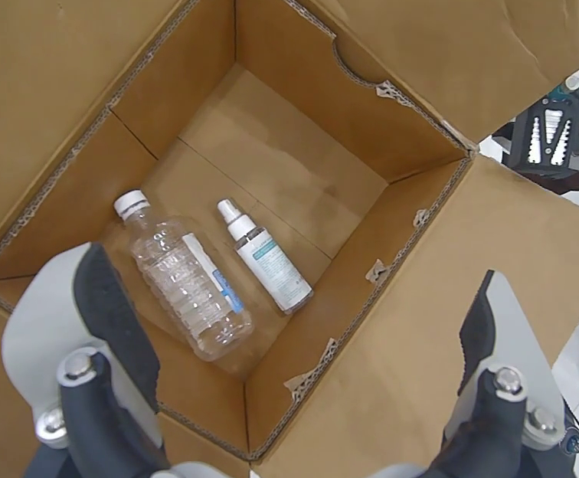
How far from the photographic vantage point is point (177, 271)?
0.355 m

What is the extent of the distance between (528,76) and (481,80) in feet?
0.100

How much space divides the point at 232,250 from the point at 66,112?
0.713 feet

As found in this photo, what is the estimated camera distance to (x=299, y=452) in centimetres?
25.0

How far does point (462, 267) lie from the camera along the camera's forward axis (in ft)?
0.871

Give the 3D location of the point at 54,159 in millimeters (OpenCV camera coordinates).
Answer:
(-154, -52, 241)

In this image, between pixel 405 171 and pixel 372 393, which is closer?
pixel 372 393

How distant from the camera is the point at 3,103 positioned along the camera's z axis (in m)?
0.204

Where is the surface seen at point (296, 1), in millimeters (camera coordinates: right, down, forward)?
(5, -179, 279)

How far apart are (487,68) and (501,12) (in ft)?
0.114

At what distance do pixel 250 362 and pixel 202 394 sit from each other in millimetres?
98

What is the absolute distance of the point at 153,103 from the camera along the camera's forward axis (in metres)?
0.297

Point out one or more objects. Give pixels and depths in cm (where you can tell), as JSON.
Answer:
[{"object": "brown cardboard box", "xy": [299, 76], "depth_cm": 36.0}, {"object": "small white-capped spray bottle", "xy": [266, 263], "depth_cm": 38.6}, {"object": "clear plastic bottle", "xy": [181, 283]}]

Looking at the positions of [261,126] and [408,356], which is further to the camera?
[261,126]

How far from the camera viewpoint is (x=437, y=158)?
1.051 feet

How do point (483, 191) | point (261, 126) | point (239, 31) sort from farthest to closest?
1. point (261, 126)
2. point (239, 31)
3. point (483, 191)

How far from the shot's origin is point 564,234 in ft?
0.852

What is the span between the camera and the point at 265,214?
0.422 meters
